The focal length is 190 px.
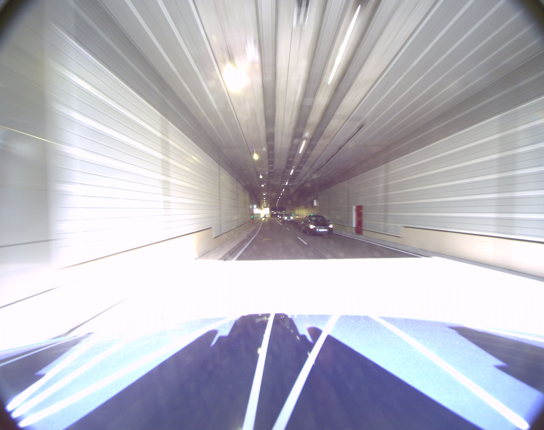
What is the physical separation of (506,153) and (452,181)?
1.49 metres

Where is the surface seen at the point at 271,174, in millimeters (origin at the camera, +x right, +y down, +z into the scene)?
(-89, -3476, 15564)

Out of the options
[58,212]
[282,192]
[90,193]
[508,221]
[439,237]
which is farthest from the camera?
[282,192]

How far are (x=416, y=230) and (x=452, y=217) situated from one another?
5.34 feet

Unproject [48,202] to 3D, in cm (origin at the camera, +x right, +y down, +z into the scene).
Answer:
(-272, -17, 232)

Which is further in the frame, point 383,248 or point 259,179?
point 259,179

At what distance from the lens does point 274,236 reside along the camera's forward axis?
48.1ft

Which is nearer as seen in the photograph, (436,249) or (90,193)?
(90,193)

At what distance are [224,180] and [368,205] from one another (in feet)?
28.3

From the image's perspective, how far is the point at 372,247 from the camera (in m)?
8.99

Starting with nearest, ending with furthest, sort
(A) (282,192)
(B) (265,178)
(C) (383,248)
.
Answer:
(C) (383,248) → (B) (265,178) → (A) (282,192)

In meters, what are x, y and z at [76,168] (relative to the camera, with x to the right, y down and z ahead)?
(-2.77, -0.69, 2.69)

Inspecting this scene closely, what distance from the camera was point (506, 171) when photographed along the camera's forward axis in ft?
15.3

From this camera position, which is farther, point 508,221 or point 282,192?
point 282,192

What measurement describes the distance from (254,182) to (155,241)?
51.0ft

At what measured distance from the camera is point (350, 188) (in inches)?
563

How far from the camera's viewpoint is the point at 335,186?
1774 centimetres

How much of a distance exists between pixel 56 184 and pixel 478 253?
29.7 ft

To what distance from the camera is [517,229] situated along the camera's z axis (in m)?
4.44

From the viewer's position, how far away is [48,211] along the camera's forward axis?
7.56 feet

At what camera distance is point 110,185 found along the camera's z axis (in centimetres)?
323

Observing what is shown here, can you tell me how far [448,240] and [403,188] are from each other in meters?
2.99

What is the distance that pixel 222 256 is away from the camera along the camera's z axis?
778cm
